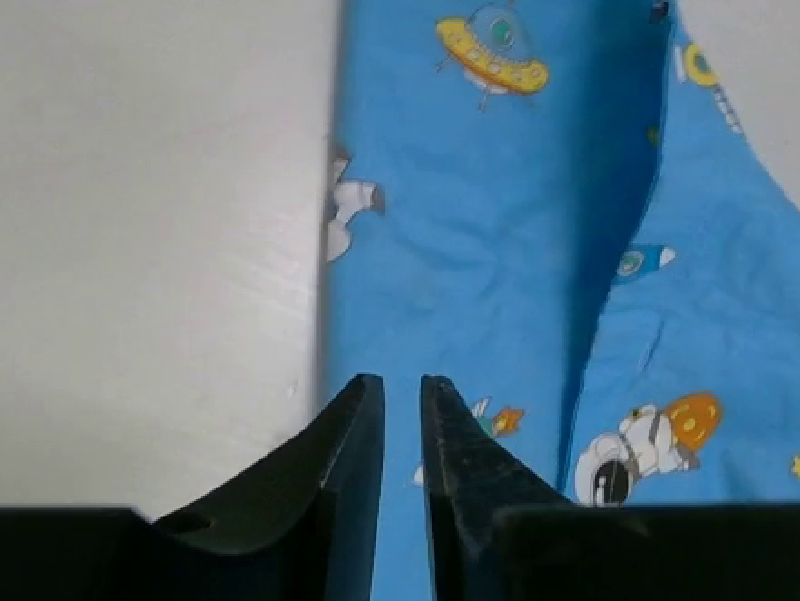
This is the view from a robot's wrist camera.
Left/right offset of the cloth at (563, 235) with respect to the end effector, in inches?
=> right: 2.7 in
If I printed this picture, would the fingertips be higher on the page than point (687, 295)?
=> no
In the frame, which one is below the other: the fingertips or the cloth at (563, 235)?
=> the fingertips
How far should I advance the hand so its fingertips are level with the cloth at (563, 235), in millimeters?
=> about 144 mm
